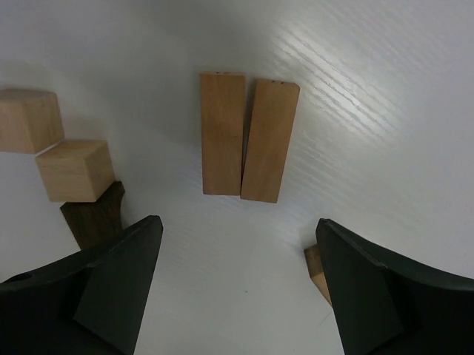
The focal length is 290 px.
> From the camera's view, is the claim 'the light tan wood cube @ (76, 170) is not left of the small brown block @ (275, 103)' mistaken?
Yes
> If you stood in front of the camera looking at it, would the light tan wood cube @ (76, 170) be on your right?
Yes
